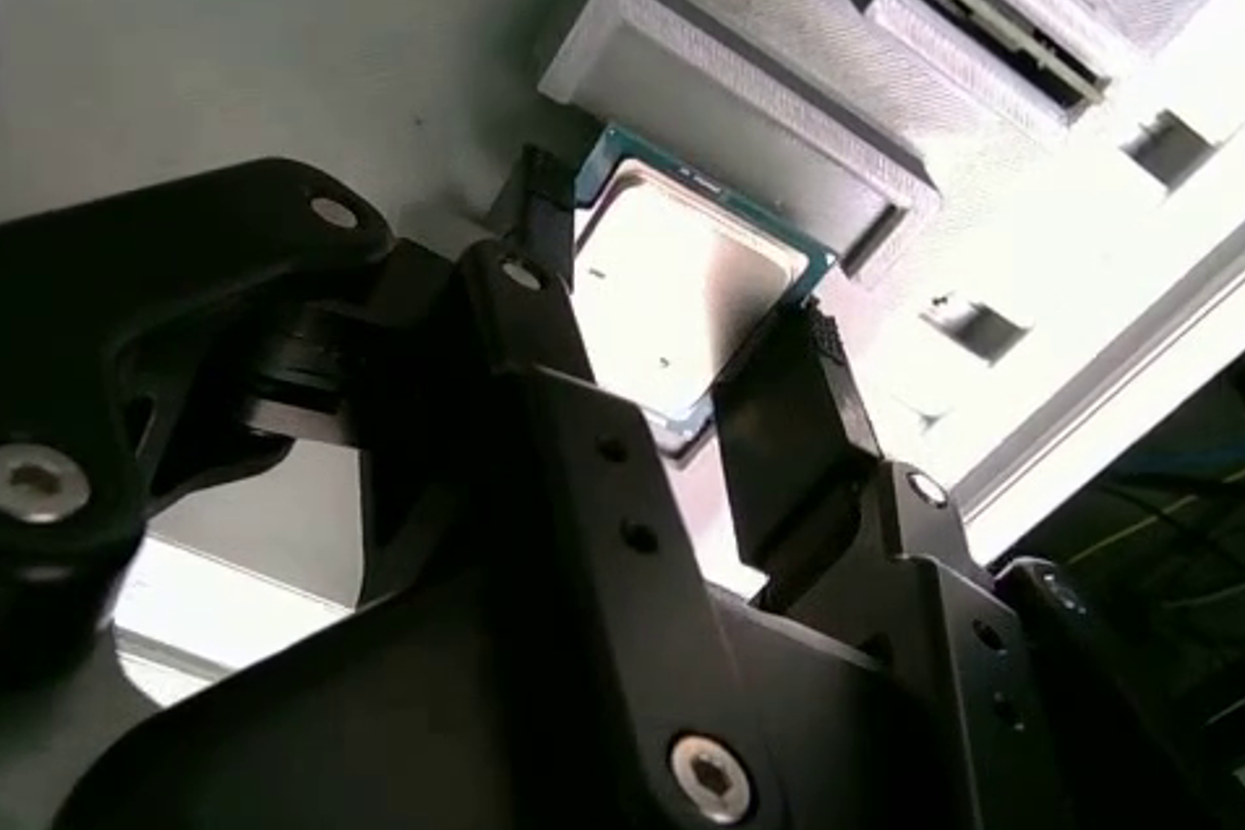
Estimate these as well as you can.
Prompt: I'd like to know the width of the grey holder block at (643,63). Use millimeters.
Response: 17 mm

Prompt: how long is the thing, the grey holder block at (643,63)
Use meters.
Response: 0.058 m

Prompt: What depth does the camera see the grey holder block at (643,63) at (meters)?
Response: 0.136 m

